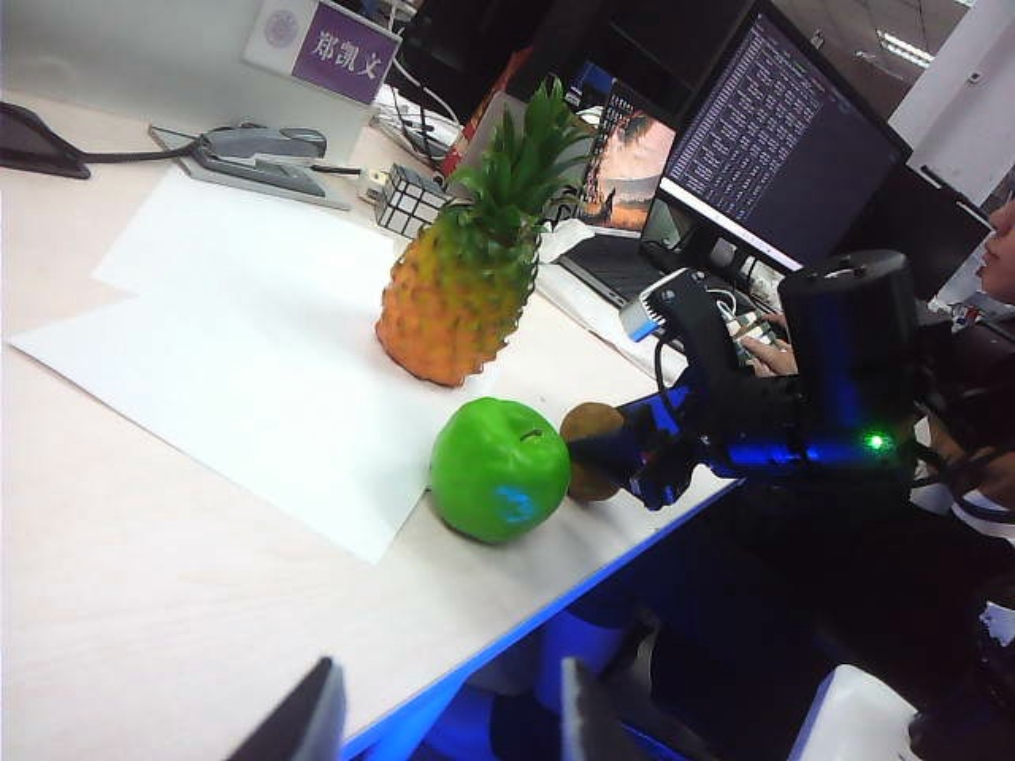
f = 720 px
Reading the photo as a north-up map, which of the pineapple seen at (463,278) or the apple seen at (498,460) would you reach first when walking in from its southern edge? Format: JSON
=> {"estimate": "the apple"}
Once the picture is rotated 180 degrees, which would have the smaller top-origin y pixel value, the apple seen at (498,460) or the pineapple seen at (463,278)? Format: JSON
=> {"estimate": "the apple"}
